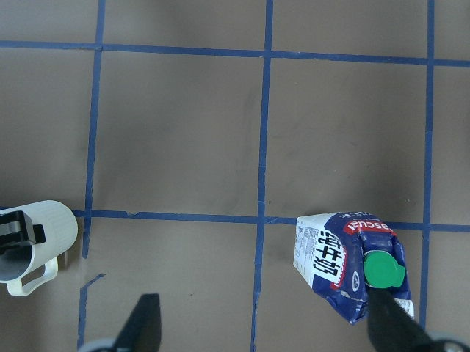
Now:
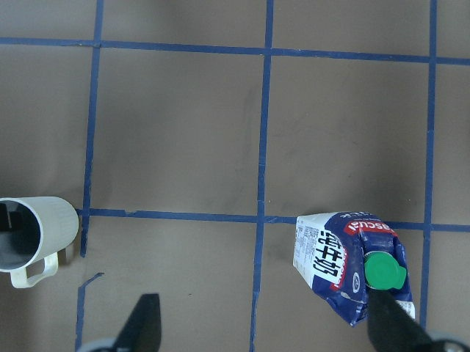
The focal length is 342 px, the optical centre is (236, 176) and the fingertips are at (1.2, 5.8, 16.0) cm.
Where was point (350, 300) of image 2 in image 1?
[350, 298]
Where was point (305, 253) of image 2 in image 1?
[305, 253]
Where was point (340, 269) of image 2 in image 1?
[340, 269]
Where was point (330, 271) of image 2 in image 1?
[330, 271]
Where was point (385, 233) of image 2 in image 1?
[384, 233]
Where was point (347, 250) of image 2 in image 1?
[347, 249]
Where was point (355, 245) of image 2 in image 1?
[354, 244]
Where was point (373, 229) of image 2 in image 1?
[372, 228]
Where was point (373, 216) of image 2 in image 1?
[372, 216]
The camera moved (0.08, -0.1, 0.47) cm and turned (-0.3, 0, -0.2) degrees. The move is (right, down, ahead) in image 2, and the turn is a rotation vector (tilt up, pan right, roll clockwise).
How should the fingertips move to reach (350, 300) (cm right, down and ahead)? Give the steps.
Same point in image 1: (350, 298)
Lens distortion: small
With the camera's turn undone = (350, 298) rotated by (0.3, 0, 0.2) degrees = (349, 296)
Shift in y = 296 - 300 = -4 px, too small to triangulate
Depth ~ 29.2 cm
Right of the camera = (x - centre x) * depth / focal length = (350 - 236) * 29.2 / 342 = 9.7 cm
Down from the camera = (y - centre y) * depth / focal length = (300 - 176) * 29.2 / 342 = 10.6 cm
Offset = (right, down, depth) - fingertips = (9.7, 10.6, 29.2) - (1.2, 5.8, 16.0) = (8.5, 4.8, 13.2) cm
Between the fingers? no
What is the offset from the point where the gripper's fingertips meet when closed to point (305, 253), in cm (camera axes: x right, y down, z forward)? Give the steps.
Same point in image 1: (305, 253)
Lens distortion: small
With the camera's turn undone = (305, 253) rotated by (0.3, 0, 0.2) degrees = (305, 251)
Shift in y = 251 - 253 = -2 px, too small to triangulate
Depth ~ 39.7 cm
Right of the camera = (x - centre x) * depth / focal length = (305 - 236) * 39.7 / 342 = 8.0 cm
Down from the camera = (y - centre y) * depth / focal length = (253 - 176) * 39.7 / 342 = 8.9 cm
Offset = (right, down, depth) - fingertips = (8.0, 8.9, 39.7) - (1.2, 5.8, 16.0) = (6.8, 3.1, 23.7) cm
Between the fingers? no
